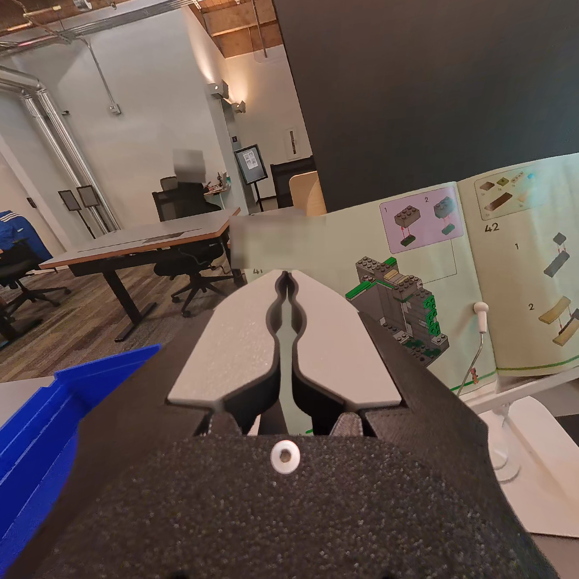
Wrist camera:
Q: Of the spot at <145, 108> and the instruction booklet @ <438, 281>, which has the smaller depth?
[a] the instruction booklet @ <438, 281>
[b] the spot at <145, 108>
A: [a]
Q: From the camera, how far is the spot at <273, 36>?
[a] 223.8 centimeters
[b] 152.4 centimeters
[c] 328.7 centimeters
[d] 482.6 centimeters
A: [d]
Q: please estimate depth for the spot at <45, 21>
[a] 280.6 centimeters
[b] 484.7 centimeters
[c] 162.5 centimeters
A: [a]
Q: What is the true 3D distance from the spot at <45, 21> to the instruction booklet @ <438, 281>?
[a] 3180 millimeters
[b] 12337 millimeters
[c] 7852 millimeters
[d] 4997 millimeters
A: [d]
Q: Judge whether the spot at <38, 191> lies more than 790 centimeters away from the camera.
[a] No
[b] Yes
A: [a]
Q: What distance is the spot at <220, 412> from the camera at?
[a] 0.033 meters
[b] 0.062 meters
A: [b]
